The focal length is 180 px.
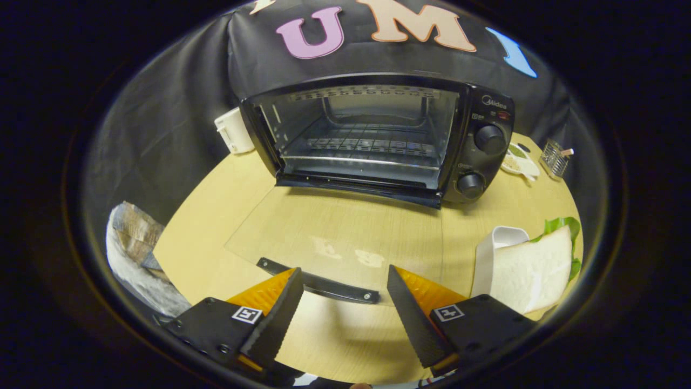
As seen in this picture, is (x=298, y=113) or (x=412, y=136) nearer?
(x=298, y=113)

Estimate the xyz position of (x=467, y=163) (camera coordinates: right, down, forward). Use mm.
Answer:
(127, -46, 156)

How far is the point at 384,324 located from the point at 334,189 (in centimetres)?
21.9

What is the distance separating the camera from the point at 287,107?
9.20 inches

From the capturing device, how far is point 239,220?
285 mm

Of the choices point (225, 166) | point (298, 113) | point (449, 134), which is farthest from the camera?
point (225, 166)

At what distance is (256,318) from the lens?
57 mm

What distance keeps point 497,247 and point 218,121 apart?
0.70 metres

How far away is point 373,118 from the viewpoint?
1.189 ft

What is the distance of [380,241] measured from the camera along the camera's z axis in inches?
8.85

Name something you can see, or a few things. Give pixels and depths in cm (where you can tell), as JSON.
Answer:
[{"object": "sandwich", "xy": [532, 269]}, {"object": "toaster oven", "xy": [377, 135], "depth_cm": 33.2}]

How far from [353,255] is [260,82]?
84.3 centimetres

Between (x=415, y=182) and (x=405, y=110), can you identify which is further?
(x=405, y=110)

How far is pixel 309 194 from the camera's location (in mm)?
293

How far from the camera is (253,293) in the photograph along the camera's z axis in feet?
0.29

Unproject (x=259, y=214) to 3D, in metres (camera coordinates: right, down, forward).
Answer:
(-0.159, 0.027, 0.286)

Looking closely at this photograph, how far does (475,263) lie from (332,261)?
7.60 inches

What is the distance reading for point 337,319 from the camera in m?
0.16
